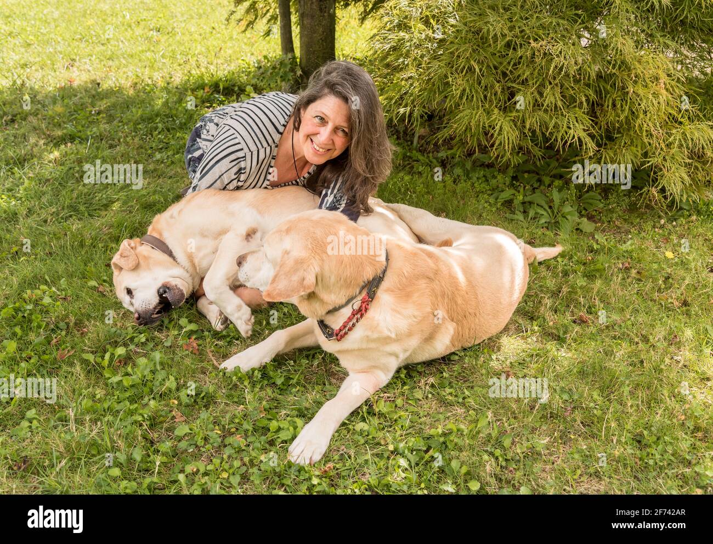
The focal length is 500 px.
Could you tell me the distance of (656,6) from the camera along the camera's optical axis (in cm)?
437

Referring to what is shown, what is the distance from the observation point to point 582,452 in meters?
3.05

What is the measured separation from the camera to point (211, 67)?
7094 millimetres

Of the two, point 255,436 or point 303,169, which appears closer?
point 255,436

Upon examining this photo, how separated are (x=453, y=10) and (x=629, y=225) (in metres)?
2.76

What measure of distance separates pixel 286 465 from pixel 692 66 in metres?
5.08

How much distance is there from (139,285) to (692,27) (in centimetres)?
539

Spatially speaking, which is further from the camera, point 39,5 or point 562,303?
point 39,5

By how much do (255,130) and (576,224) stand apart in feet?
10.7

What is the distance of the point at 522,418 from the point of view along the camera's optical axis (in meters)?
3.23

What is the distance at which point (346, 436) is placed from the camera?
3064 millimetres

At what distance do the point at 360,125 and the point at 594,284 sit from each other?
2396 millimetres

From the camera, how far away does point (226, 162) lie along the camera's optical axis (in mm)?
4043

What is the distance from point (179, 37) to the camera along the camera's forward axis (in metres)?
8.00

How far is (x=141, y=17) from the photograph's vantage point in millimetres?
8578

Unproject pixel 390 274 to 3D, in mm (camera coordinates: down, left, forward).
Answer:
(13, -207, 3043)

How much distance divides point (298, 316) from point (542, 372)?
187 cm

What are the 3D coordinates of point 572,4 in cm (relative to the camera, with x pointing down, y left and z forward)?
(-236, -191, 446)

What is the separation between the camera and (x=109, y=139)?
19.0 ft
